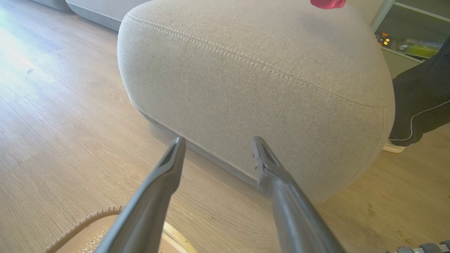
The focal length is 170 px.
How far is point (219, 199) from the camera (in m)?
0.446
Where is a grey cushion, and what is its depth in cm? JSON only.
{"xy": [243, 69], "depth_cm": 26.5}
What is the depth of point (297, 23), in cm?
31.4
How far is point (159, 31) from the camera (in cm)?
31.5
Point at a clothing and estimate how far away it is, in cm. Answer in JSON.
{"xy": [415, 124], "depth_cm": 52.9}
